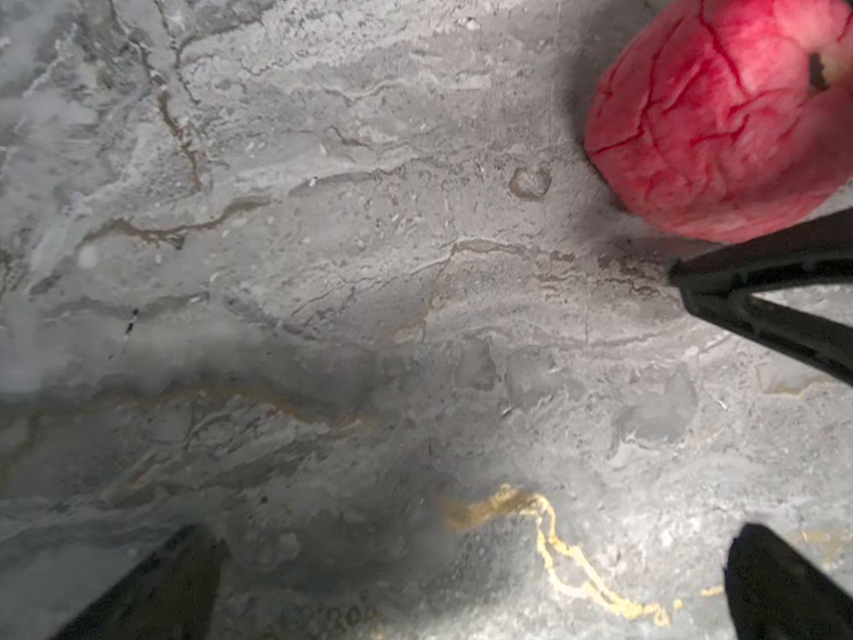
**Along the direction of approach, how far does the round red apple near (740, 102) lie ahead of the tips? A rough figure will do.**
About 0.07 m.

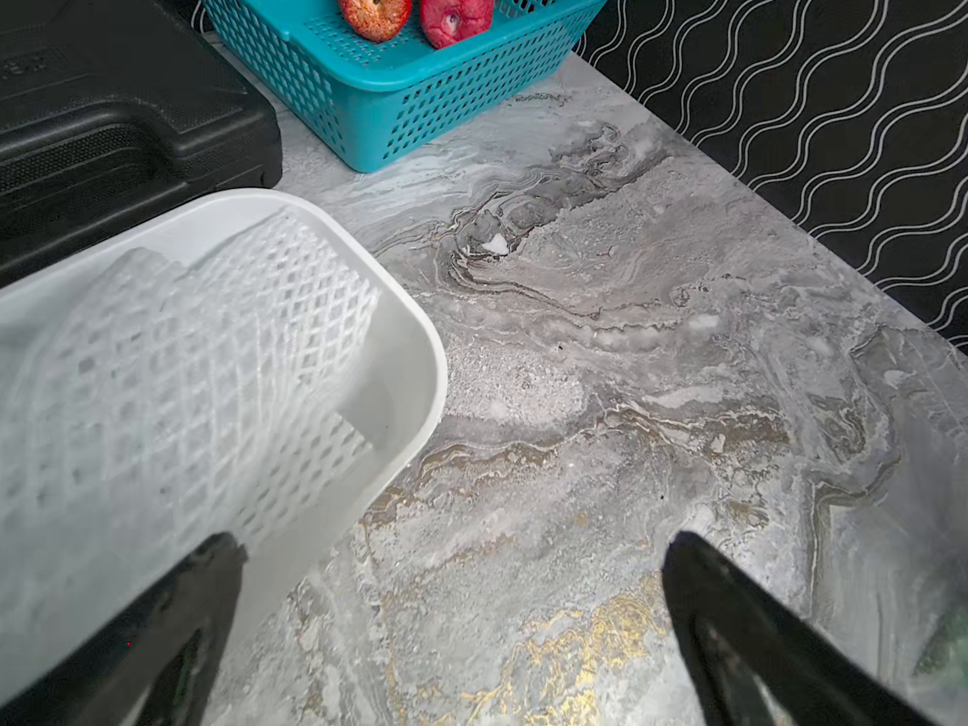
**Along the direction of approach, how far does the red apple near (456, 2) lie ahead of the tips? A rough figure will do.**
About 0.42 m.

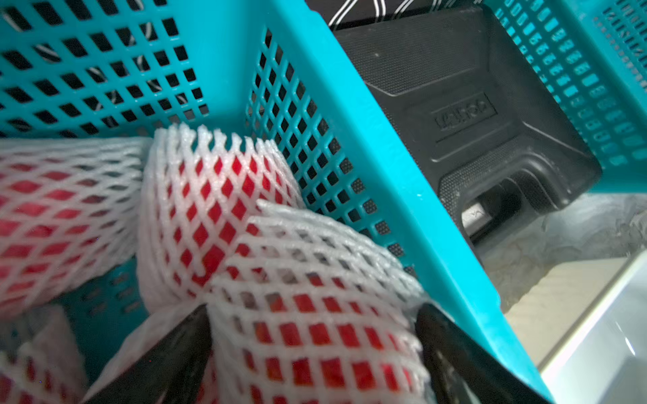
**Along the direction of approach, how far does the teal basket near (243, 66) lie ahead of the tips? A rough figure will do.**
About 0.11 m.

